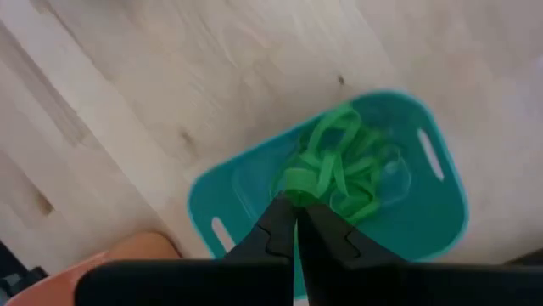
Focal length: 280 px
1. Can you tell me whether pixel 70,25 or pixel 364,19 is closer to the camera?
pixel 364,19
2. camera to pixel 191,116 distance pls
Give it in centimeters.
around 22.4 centimeters
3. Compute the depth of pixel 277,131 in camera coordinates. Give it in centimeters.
around 21.6 centimeters
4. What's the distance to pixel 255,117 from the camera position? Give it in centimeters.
around 21.6 centimeters
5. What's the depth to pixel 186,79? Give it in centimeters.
around 21.7 centimeters
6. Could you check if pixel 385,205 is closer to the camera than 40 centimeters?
yes
